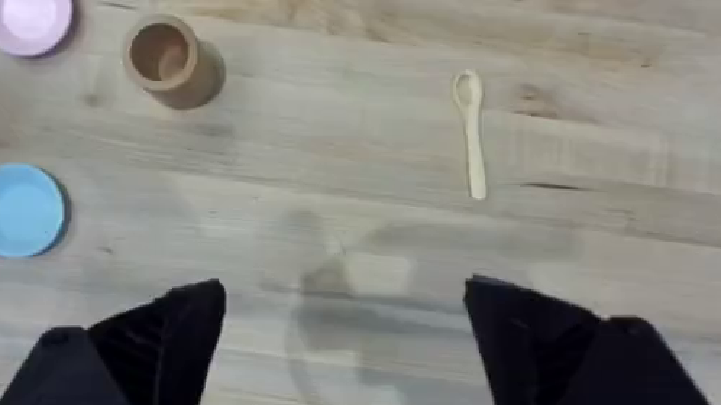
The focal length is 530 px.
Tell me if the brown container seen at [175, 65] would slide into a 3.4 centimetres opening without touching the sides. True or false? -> false
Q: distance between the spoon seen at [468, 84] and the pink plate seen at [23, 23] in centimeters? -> about 38.2 centimetres
